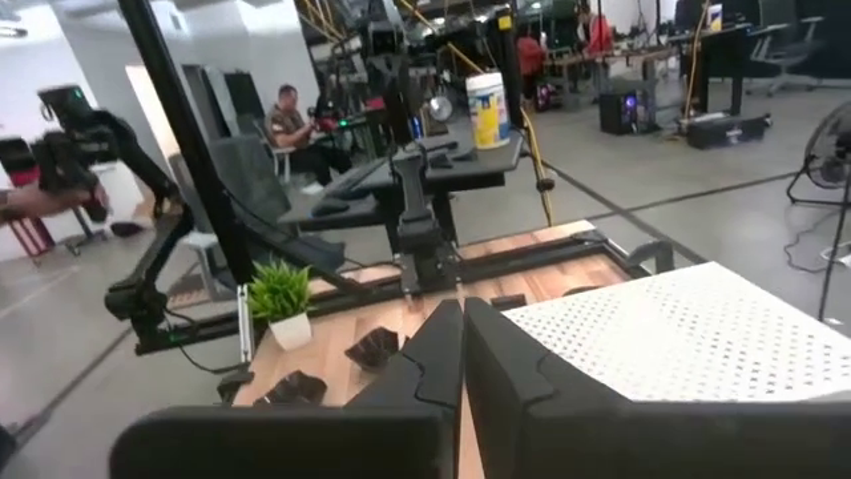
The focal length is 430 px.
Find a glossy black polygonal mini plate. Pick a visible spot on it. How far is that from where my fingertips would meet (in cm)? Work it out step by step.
Where the fingertips would meet: at (463, 316), depth ≈ 10.9 cm
Glossy black polygonal mini plate: at (374, 350), depth ≈ 69.0 cm
Forward = object depth − fingertip depth = 69.0 − 10.9 = 58.1 cm
Right of the fingertips ≈ -8.6 cm
Down from the fingertips ≈ 15.4 cm
Straight-line distance = √(forward² + right² + down²) = √(58.1² + (-8.6)² + 15.4²) = 60.7 cm
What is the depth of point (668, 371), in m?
0.389
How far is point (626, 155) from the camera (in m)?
4.119
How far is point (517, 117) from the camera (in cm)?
149.8
